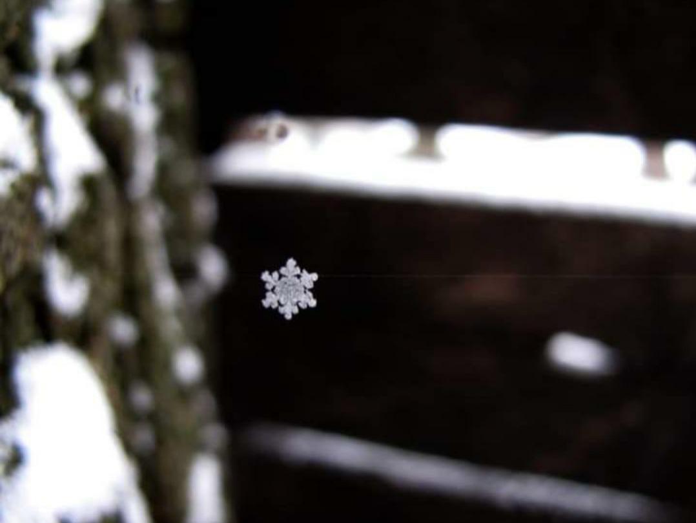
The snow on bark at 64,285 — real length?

roughly 2.3 cm

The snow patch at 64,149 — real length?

roughly 4.6 cm

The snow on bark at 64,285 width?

roughly 1.3 cm

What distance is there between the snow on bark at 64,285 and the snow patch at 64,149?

roughly 4.3 cm

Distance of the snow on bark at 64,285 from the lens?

roughly 35.1 cm

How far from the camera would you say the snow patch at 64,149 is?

roughly 35.0 cm

